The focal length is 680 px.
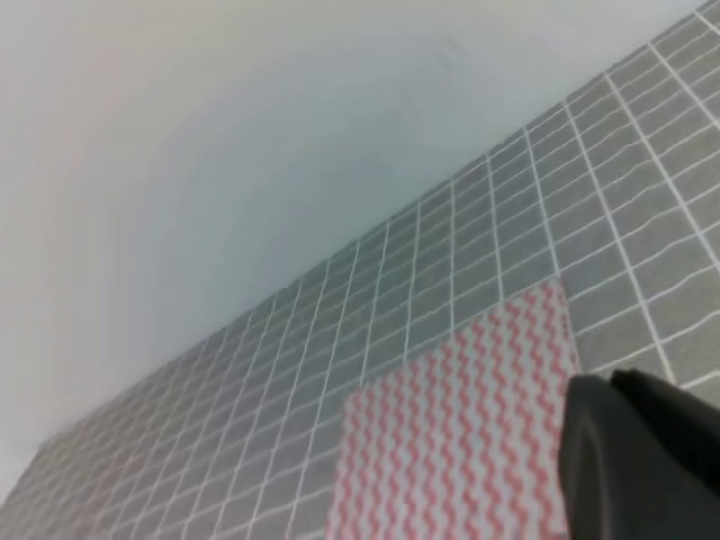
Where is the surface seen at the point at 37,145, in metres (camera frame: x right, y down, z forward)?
(-0.351, -0.163, 0.781)

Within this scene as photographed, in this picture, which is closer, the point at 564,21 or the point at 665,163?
the point at 665,163

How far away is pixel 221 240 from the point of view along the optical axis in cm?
84.2

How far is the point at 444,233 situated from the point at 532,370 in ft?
0.83

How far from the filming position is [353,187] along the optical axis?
2.552 ft

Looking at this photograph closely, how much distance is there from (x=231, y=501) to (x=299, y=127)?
15.33 inches

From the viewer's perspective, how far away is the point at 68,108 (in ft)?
2.45

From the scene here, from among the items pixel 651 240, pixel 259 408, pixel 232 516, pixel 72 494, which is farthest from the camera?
pixel 72 494

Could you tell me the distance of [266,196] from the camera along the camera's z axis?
0.80 metres

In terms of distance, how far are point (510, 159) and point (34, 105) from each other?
0.51m

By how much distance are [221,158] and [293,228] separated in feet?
0.39

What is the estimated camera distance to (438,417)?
1.513 ft

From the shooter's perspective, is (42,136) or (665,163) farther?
(42,136)

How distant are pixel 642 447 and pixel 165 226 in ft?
2.62

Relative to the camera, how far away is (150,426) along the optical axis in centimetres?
83.9

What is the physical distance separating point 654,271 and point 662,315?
41 millimetres

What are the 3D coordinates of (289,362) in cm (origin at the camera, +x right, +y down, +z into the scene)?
(-5.9, 7.4, 69.4)

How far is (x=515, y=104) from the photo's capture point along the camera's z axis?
699 mm

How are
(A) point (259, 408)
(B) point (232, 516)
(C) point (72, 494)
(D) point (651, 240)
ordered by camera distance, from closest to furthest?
1. (D) point (651, 240)
2. (B) point (232, 516)
3. (A) point (259, 408)
4. (C) point (72, 494)

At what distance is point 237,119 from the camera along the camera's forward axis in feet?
2.42

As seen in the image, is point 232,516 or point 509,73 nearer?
point 232,516

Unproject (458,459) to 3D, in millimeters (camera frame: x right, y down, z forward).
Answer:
(68, 104, 419)

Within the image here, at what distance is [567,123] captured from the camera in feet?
2.13
